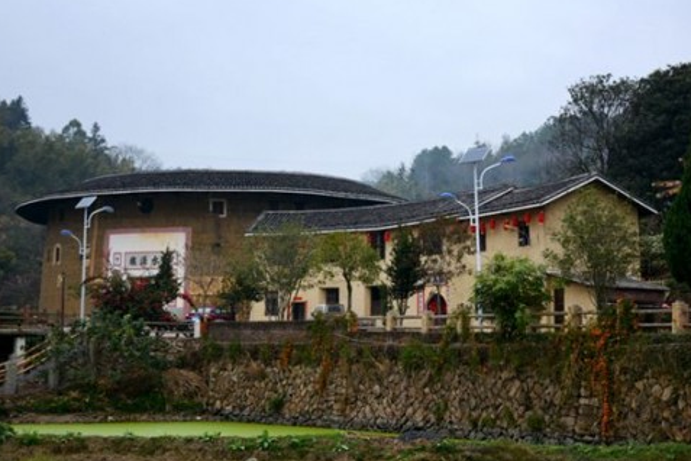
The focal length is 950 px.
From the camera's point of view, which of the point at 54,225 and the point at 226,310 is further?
the point at 54,225

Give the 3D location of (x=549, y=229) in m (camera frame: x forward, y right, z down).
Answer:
(33.64, 7.27, -0.02)

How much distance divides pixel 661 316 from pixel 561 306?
708 centimetres

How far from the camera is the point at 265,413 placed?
29.3m

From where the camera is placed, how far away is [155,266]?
155 feet

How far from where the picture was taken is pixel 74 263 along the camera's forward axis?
4993cm

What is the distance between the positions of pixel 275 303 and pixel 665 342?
78.2 feet

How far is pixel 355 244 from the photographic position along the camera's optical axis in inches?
1322

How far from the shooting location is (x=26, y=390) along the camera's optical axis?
96.0 ft

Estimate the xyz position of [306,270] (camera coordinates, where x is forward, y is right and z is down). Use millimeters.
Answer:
(35281, -1441, 1473)

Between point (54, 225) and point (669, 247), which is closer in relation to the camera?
point (669, 247)

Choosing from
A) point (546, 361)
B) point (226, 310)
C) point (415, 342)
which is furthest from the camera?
point (226, 310)

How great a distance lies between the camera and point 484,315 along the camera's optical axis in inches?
918

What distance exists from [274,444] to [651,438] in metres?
7.82

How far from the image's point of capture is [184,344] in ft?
108

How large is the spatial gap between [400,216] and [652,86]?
46.6ft

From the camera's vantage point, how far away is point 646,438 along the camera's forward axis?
1849 centimetres

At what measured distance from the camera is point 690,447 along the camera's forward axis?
47.5ft

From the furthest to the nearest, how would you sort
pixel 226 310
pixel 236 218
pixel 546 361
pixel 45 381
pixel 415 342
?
pixel 236 218
pixel 226 310
pixel 45 381
pixel 415 342
pixel 546 361

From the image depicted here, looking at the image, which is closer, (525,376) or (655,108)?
(525,376)

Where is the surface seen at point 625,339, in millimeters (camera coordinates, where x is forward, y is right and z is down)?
(19504, 5779, 2262)

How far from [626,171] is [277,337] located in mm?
21858

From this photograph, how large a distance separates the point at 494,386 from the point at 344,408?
587 cm
